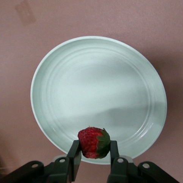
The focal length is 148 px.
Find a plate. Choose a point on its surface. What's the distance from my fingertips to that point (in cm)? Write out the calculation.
Where the fingertips would meet: at (94, 149), depth ≈ 16.4 cm
Plate: at (57, 76), depth ≈ 22.5 cm
Forward = object depth - fingertip depth = 22.5 - 16.4 = 6.1 cm
Right of the fingertips ≈ -6.0 cm
Down from the fingertips ≈ -8.8 cm
Distance = √(forward² + right² + down²) = √(6.1² + (-6.0)² + (-8.8)²) = 12.3 cm
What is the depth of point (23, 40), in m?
0.221
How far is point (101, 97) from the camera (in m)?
0.227
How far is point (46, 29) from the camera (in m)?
0.210
